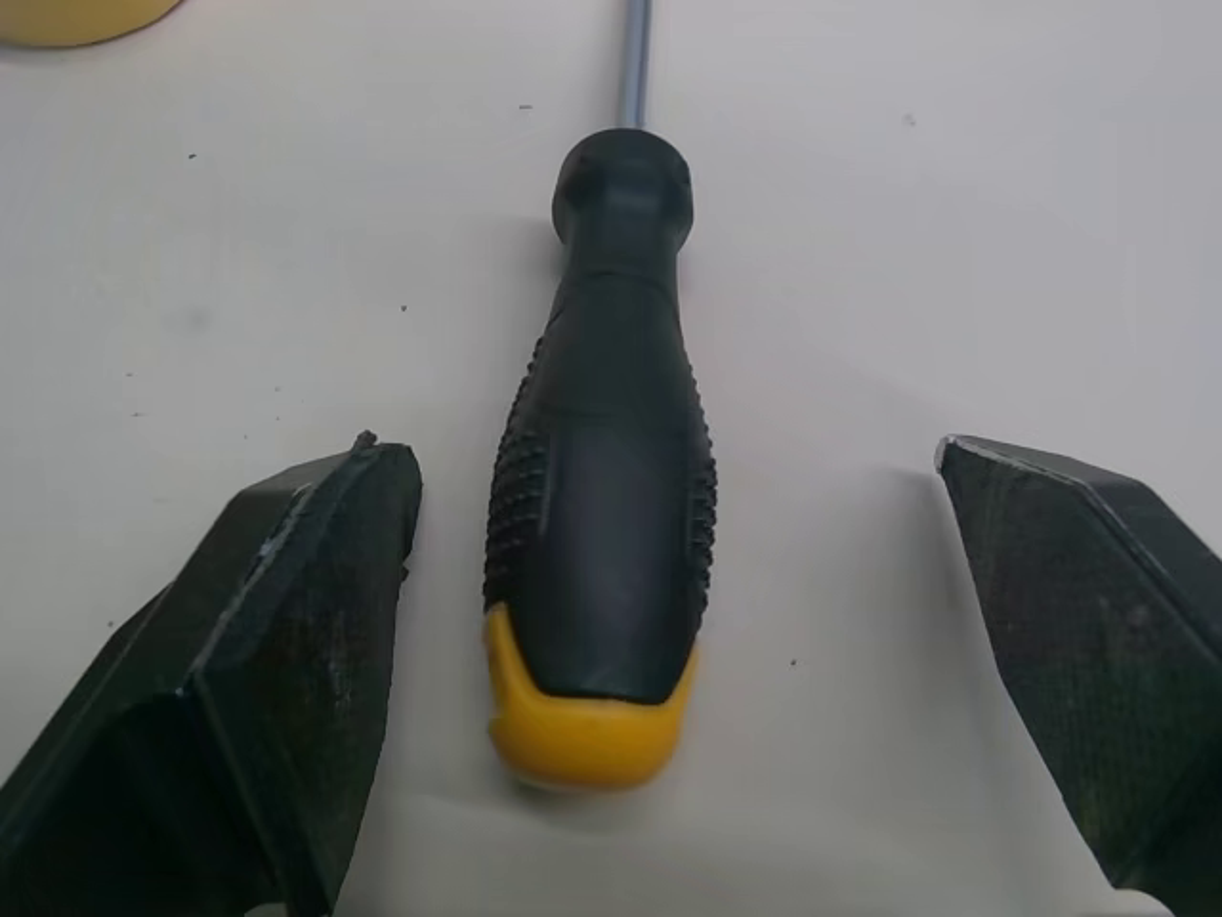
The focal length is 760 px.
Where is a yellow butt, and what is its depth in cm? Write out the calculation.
Position in the image: (590, 742)
Edges: (493, 688), (679, 732)
Apparent size = √((679 − 493)² + (732 − 688)²) = 191 px
Physical size ≈ 1.9 cm
Distance = focal length × physical size ÷ apparent size = 760 × 1.9 ÷ 191 = 7.6 cm
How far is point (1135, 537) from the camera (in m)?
0.064
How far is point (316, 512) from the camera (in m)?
0.068
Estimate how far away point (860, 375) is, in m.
0.113
